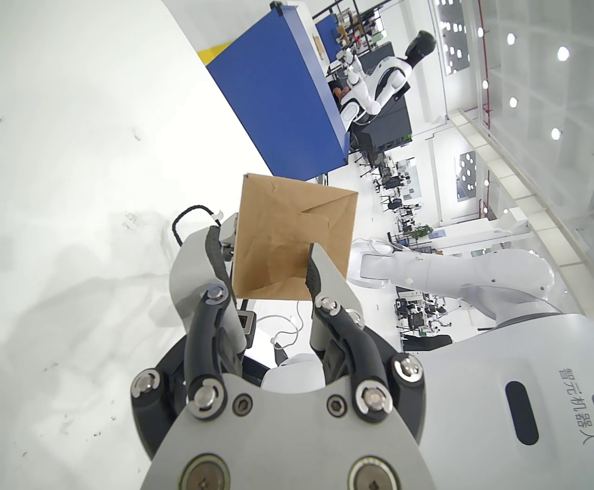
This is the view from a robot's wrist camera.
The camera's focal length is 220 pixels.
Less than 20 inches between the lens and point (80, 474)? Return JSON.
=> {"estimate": true}
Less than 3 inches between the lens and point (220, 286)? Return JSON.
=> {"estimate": false}
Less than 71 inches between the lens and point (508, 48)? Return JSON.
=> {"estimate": false}
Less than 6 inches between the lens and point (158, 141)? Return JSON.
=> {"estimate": false}
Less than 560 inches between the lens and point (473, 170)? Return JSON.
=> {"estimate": true}
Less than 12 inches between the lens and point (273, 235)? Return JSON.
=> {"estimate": true}
